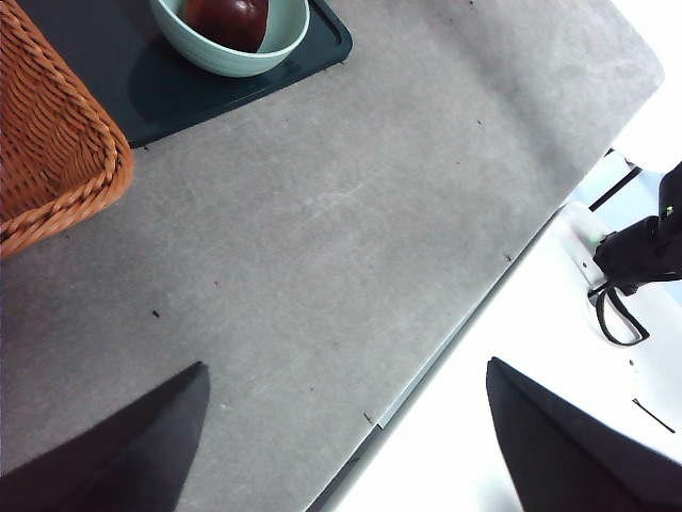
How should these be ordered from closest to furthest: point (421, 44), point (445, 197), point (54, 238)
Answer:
point (54, 238)
point (445, 197)
point (421, 44)

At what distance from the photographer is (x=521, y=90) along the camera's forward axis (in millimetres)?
594

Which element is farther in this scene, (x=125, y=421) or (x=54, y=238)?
(x=54, y=238)

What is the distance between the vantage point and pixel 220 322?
32.1 centimetres

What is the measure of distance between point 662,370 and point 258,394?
1.405 feet

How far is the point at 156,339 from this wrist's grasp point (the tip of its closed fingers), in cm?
21.5

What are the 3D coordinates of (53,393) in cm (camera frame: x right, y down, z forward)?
(-16.2, 7.5, 26.6)

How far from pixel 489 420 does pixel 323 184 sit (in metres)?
0.233

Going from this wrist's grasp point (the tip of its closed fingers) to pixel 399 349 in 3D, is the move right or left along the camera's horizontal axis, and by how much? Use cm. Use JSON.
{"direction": "right", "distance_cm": 3.8}

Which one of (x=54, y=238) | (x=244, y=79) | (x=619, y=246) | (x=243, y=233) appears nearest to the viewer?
(x=54, y=238)

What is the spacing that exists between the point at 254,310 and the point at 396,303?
0.387 ft

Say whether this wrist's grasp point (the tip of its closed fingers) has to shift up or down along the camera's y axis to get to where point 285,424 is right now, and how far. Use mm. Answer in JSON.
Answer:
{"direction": "down", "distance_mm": 79}

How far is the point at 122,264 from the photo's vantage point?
0.308 meters

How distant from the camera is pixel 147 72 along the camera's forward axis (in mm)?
367

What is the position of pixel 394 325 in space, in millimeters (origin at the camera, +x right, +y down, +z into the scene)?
(36, 54, 380)

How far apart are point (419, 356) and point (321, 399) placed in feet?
0.296

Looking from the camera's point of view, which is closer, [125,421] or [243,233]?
[125,421]

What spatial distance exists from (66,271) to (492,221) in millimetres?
365

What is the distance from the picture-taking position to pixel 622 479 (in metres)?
0.071

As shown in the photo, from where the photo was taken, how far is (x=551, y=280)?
483 mm

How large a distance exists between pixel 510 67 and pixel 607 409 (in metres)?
0.407

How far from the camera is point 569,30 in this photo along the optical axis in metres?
0.712

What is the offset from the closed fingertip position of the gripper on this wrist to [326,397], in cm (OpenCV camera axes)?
(-1.6, 6.7, 21.0)

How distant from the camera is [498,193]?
498mm

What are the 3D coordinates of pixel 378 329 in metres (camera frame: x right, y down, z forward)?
(0.023, 0.056, 0.372)

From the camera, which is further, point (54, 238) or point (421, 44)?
point (421, 44)

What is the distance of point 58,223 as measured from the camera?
0.792ft
